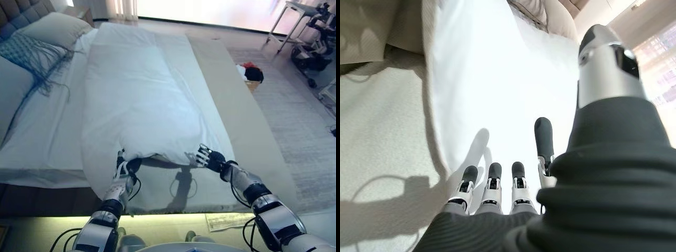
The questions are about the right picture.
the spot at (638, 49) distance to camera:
6.4 feet.
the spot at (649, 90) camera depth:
6.5 feet.
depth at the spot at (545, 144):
0.5 feet.
